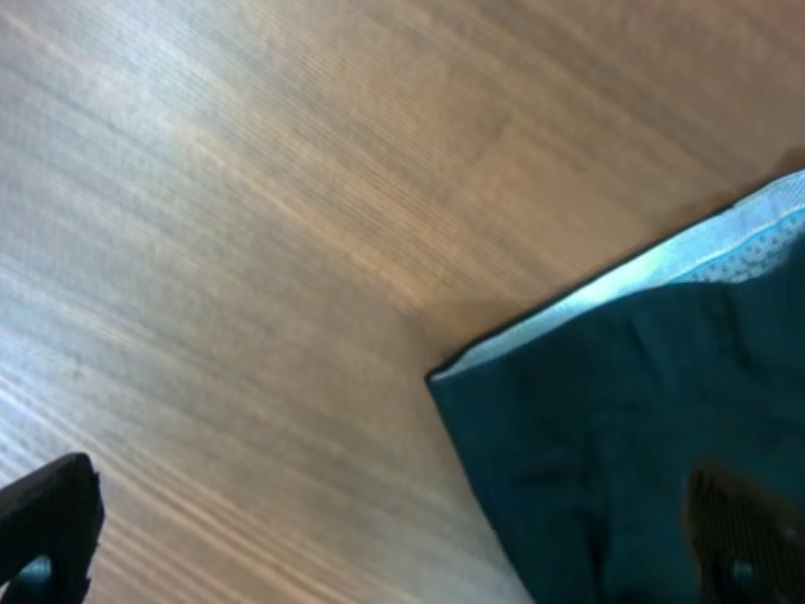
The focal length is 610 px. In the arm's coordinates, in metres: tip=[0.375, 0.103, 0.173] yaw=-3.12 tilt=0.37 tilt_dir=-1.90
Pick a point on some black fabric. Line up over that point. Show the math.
Black fabric: pixel (800, 374)
Spot straight below the gripper: (339, 301)
Error right in the picture ≈ 0.242 m
Error up in the picture ≈ -0.041 m
Picture right, in the arm's axes = (cos(yaw), sin(yaw)) = (cos(-3.12), sin(-3.12)) = (-1.000, -0.022)
Picture up, in the arm's axes = (-sin(yaw), cos(yaw)) = (0.022, -1.000)
Move = error right × picture right + error up × picture up = 0.242 × (-1.000, -0.022) + (-0.041) × (0.022, -1.000) = (-0.243, 0.036) m
Target = tip + move = (0.375, 0.103) + (-0.243, 0.036) = (0.132, 0.139) m
Distance to move = √((-0.243)² + 0.036²) = 0.246 m
Lined up already (within 0.02 m)? 0.246 ≥ 0.02, so no
